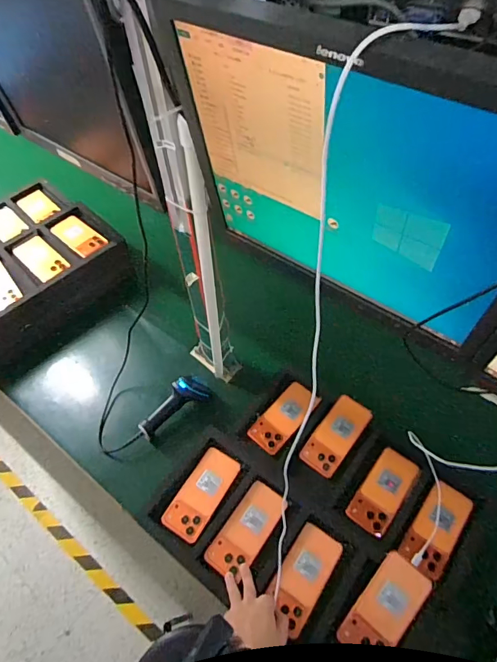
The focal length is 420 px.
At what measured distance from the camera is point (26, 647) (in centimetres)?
130.7

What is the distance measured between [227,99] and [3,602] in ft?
5.530

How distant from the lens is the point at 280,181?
1.492 feet

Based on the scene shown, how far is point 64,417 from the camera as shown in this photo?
964 mm

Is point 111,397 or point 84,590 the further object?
point 84,590

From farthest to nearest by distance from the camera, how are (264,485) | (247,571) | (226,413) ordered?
(226,413) > (264,485) > (247,571)

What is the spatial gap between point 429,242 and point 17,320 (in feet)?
3.086

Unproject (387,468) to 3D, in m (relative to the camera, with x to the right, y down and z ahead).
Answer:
(0.268, 0.266, 0.814)

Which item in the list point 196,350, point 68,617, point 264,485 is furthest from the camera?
point 68,617

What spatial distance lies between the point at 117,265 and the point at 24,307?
9.52 inches

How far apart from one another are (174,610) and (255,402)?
0.853 meters

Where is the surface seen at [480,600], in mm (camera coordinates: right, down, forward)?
(365, 424, 664)

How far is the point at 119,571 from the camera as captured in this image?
1.377 m

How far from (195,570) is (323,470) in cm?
29.2

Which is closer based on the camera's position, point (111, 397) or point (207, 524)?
point (207, 524)

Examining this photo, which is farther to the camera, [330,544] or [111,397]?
[111,397]

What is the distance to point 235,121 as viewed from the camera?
427mm

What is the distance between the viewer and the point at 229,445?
2.799 ft

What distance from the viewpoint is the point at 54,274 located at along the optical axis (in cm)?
104.8

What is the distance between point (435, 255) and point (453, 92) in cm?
14.8

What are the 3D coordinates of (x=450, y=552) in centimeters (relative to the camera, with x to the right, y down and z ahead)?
(34.1, 37.3, 71.2)

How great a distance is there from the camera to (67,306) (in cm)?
105.8

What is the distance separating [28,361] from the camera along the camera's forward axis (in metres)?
1.026
